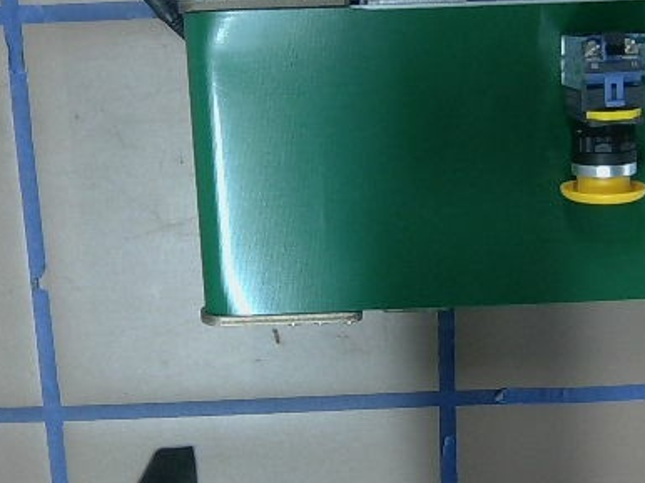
[request] the point at x=99, y=318 further from lens than the point at x=223, y=166
Write 1 for yes and 0 for no.
[reply] 1
[request] how far away is the point at x=117, y=281 from the point at x=99, y=318
I need it in inches. Leave out the unit.
[reply] 1.0
[request] What's the z-distance of the point at x=463, y=450 from the camera? I need it in inches. Leave out the unit.
[reply] 19.1
